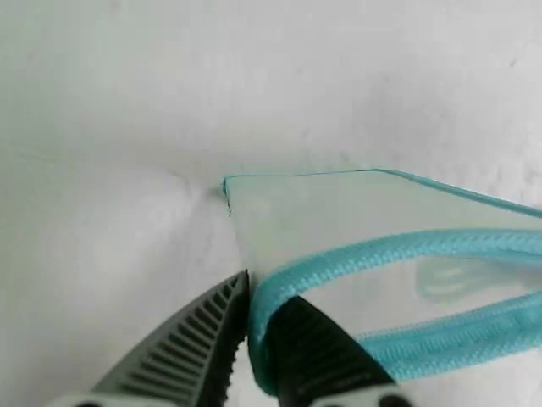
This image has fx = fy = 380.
Q: The surface at (115, 197) — depth?
A: Roughly 31.1 centimetres.
Q: Distance of the surface at (168, 18) from the lens?
A: Approximately 33.2 centimetres.
Q: What's the camera depth reading for the surface at (432, 16)?
A: Roughly 32.6 centimetres from the viewpoint.
Q: For the log: distance between the surface at (24, 268) and the surface at (432, 16)?
A: About 39.4 centimetres apart.
Q: Between the surface at (52, 32) and the surface at (17, 114), how far is it?
A: Around 7.7 centimetres, point to point.
